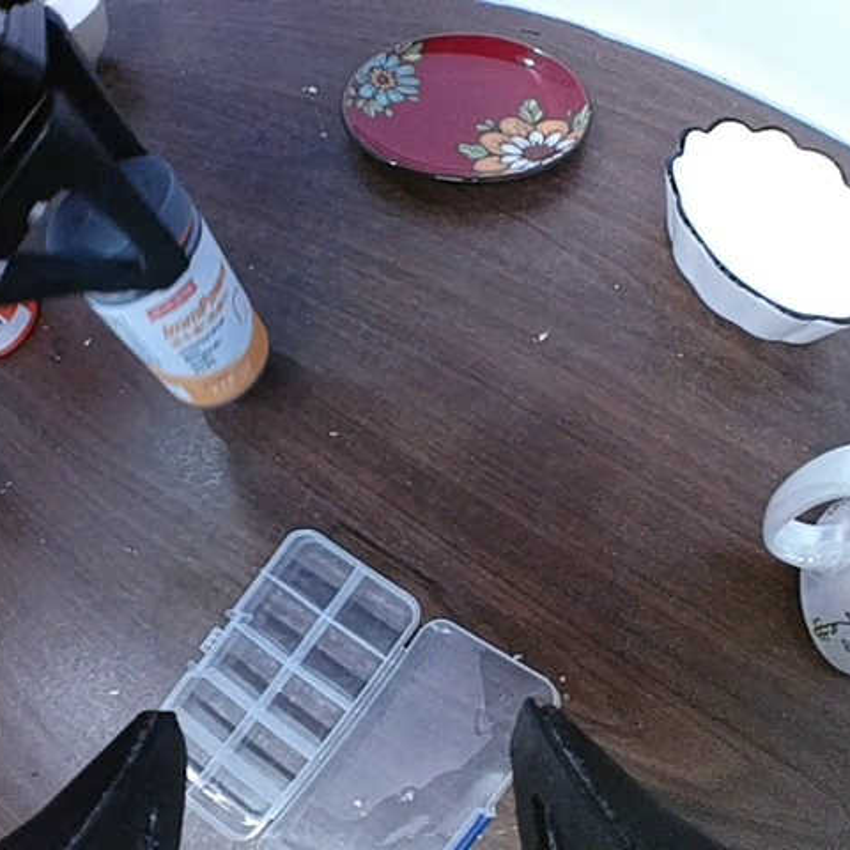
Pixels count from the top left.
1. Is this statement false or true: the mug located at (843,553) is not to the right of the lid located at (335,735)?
false
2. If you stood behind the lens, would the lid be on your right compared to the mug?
no
